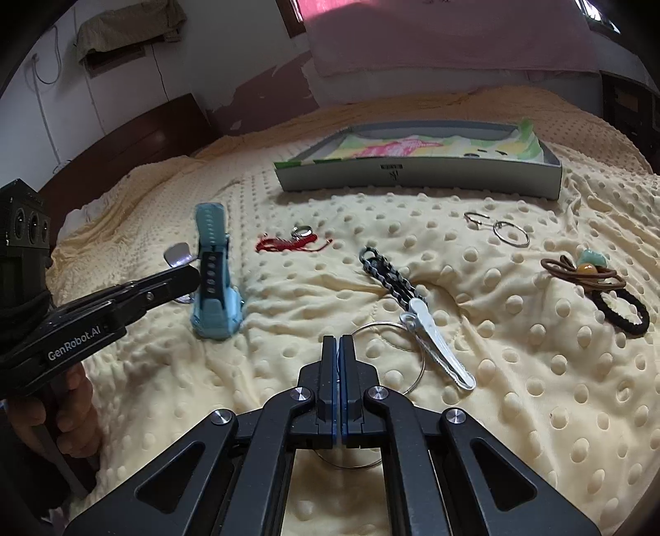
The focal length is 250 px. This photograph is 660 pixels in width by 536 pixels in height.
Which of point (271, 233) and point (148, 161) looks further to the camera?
point (148, 161)

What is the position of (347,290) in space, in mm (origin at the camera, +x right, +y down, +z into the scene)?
(9, 8, 156)

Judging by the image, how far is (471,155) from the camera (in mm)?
276

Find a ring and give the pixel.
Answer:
(294,234)

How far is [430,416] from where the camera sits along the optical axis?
0.229 ft

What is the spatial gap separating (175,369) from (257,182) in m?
0.344

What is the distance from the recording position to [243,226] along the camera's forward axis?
11.56 inches

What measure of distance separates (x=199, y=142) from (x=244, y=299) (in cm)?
170.6

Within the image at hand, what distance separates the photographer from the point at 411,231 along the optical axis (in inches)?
6.76

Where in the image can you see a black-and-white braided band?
[392,280]

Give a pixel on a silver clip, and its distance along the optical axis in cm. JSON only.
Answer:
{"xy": [437, 346], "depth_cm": 11.3}

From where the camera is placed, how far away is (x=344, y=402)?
0.077 m

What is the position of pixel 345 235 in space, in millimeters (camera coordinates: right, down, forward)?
(10, -35, 206)

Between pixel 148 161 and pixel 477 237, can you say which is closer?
pixel 477 237

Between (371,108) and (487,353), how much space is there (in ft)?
3.635

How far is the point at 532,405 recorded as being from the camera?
0.073 meters

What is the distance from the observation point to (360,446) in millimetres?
66

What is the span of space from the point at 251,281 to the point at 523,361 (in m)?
0.197

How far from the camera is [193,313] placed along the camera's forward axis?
0.568ft

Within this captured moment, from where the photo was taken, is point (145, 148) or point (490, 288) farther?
point (145, 148)
